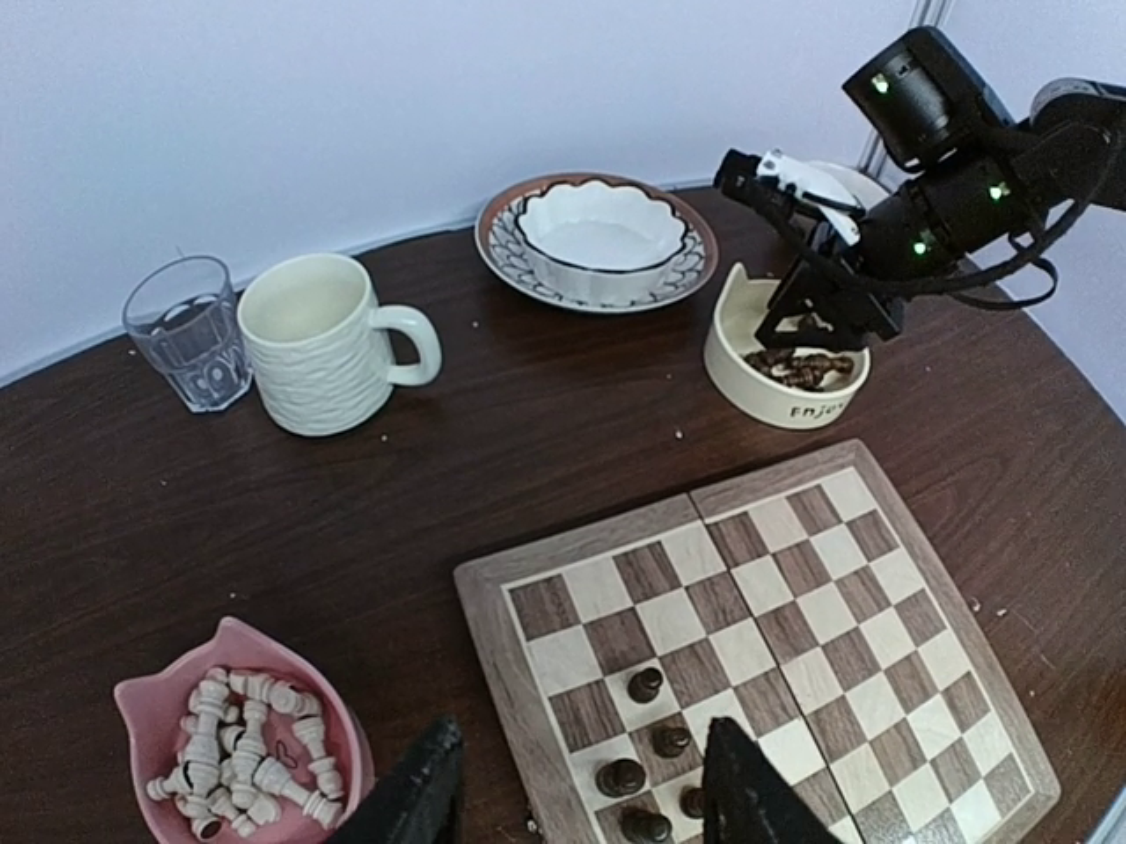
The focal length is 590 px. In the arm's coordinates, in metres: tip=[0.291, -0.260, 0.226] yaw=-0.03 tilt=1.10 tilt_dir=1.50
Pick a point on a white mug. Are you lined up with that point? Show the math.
White mug: at (299, 347)
Going straight down, the gripper lands at: (549, 804)
Gap right in the picture ≈ -0.157 m
Gap up in the picture ≈ 0.222 m
Picture right, in the arm's axes = (cos(yaw), sin(yaw)) = (cos(-0.03), sin(-0.03)) = (1.000, -0.030)
Picture up, in the arm's axes = (-sin(yaw), cos(yaw)) = (0.030, 1.000)
Move = gap right × picture right + gap up × picture up = -0.157 × (1.000, -0.030) + 0.222 × (0.030, 1.000) = (-0.150, 0.227) m
Goal = tip + move = (0.291, -0.260) + (-0.150, 0.227) = (0.141, -0.033) m
Distance to move = √((-0.150)² + 0.227²) = 0.272 m
Lined up (within 0.02 m)? 0.272 ≥ 0.02, so no
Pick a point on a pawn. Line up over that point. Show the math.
Pawn: at (307, 728)
Going straight down, the gripper lands at: (549, 804)
Gap right in the picture ≈ -0.121 m
Gap up in the picture ≈ 0.025 m
Picture right, in the arm's axes = (cos(yaw), sin(yaw)) = (cos(-0.03), sin(-0.03)) = (1.000, -0.030)
Picture up, in the arm's axes = (-sin(yaw), cos(yaw)) = (0.030, 1.000)
Move = gap right × picture right + gap up × picture up = -0.121 × (1.000, -0.030) + 0.025 × (0.030, 1.000) = (-0.120, 0.029) m
Goal = tip + move = (0.291, -0.260) + (-0.120, 0.029) = (0.171, -0.231) m
Distance to move = √((-0.120)² + 0.029²) = 0.123 m
Lined up already (within 0.02 m)? 0.123 ≥ 0.02, so no
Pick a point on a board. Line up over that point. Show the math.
Board: at (787, 596)
Going straight down, the gripper lands at: (549, 804)
Gap right in the picture ≈ 0.130 m
Gap up in the picture ≈ 0.110 m
Picture right, in the arm's axes = (cos(yaw), sin(yaw)) = (cos(-0.03), sin(-0.03)) = (1.000, -0.030)
Picture up, in the arm's axes = (-sin(yaw), cos(yaw)) = (0.030, 1.000)
Move = gap right × picture right + gap up × picture up = 0.130 × (1.000, -0.030) + 0.110 × (0.030, 1.000) = (0.133, 0.106) m
Goal = tip + move = (0.291, -0.260) + (0.133, 0.106) = (0.424, -0.154) m
Distance to move = √(0.133² + 0.106²) = 0.170 m
Lined up already (within 0.02 m)? 0.170 ≥ 0.02, so no
